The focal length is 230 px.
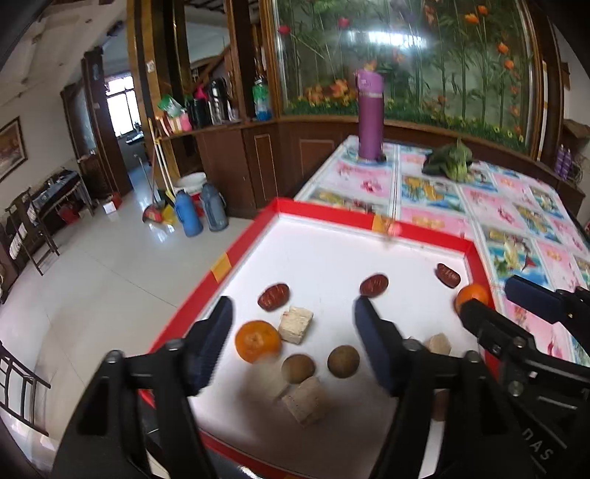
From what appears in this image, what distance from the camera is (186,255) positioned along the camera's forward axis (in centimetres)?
146.6

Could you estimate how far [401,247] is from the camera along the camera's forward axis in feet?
0.822

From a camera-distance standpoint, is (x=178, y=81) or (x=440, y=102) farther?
(x=178, y=81)

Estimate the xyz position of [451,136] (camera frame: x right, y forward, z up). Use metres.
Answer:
(0.912, 0.962, 0.613)

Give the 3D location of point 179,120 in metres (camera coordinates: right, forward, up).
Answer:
(-0.874, 1.406, 0.947)

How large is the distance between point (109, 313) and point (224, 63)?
2024 millimetres

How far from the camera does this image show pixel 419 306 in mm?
184

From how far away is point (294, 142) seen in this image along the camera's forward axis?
1.380 metres

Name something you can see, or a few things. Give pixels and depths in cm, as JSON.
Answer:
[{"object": "red-rimmed white tray", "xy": [325, 216], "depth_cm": 27.9}, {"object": "purple flask", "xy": [371, 114], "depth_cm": 44.3}, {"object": "beige block", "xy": [295, 324], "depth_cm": 15.7}]

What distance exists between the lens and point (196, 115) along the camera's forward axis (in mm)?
1314

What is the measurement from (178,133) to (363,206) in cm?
170.9

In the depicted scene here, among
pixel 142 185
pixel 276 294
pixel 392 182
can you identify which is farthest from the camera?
pixel 142 185

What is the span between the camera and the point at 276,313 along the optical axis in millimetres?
189

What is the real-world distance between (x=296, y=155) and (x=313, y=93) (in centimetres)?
43.8

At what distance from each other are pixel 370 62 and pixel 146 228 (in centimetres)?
222.0

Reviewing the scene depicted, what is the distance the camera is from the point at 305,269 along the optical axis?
0.753ft

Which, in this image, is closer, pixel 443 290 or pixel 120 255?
pixel 443 290

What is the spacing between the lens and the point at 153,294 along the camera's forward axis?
1.189 meters
